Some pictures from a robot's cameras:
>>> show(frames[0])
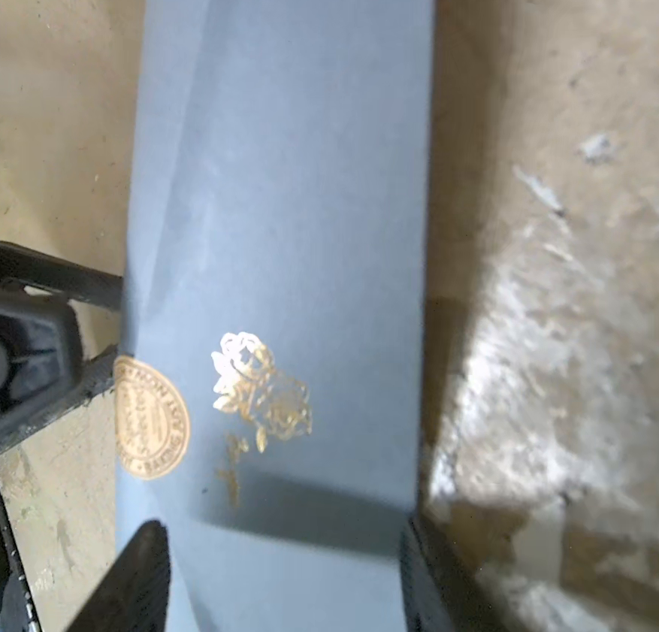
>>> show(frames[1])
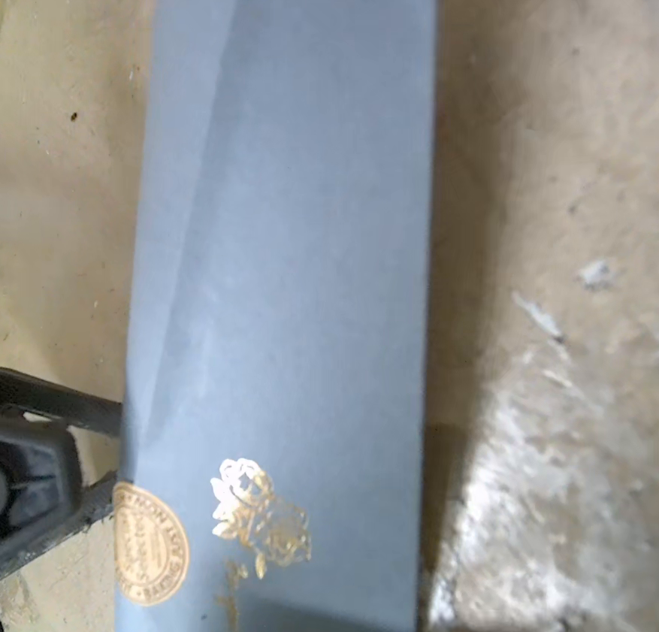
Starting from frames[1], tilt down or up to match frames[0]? down
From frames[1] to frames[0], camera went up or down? down
